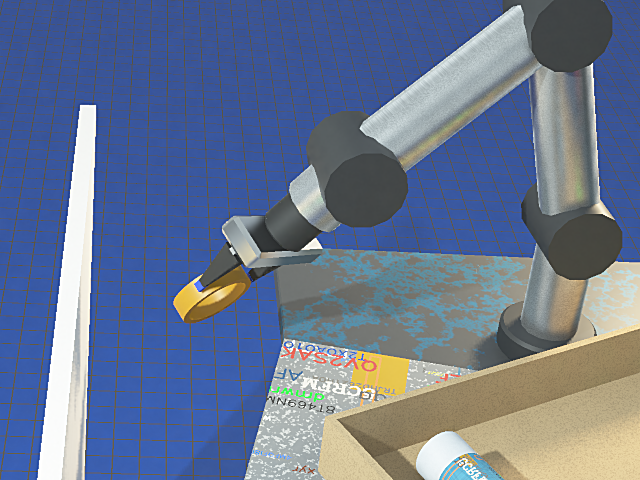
1. How far does pixel (175, 289) lie from the point of view of this shot? In meters, please. Reply in plain English.
Pixel (175, 289) sits about 3.16 meters away.
2. Pixel (16, 94) vs pixel (161, 440), which is nearer the lens? Reply in plain English.
Should be pixel (161, 440).
3. Tell me the distance from the viewpoint to pixel (598, 252). In meters, please. Reply in plain English.
Around 1.77 meters.
4. Pixel (490, 0) — depth? In meters, please. Reply in plain English.
Estimated at 4.80 meters.
5. Compute the depth of pixel (180, 442) in camera coordinates. In meters, please. Reply in plain English.
2.73 meters or so.
6. Find the depth of pixel (2, 31). In meters, please. Reply in plain English.
About 4.20 meters from the camera.
